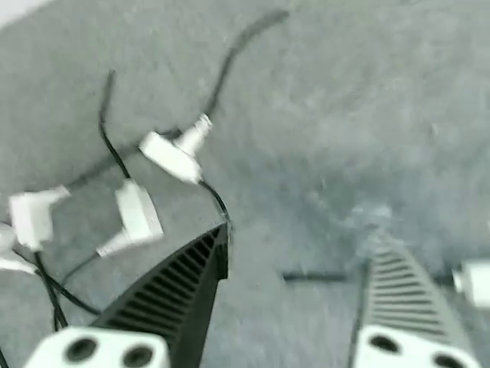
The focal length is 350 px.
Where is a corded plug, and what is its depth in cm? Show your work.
Position in the image: (172, 155)
Edge pixels: (144, 138), (197, 149)
Size in pixels = sqrt((197 - 144)**2 + (149 - 138)**2) = 54 px
True size ~ 4.7 cm
Depth = focal length * true size / size in pixels = 350 * 4.7 / 54 = 30.5 cm
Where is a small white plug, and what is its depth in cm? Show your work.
Position in the image: (29, 206)
Edge pixels: (38, 192), (46, 240)
Size in pixels = sqrt((46 - 38)**2 + (240 - 192)**2) = 49 px
True size ~ 4.9 cm
Depth = focal length * true size / size in pixels = 350 * 4.9 / 49 = 35.0 cm
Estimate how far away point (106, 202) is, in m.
0.341
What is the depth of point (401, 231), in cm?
27.2
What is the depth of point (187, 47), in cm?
33.2
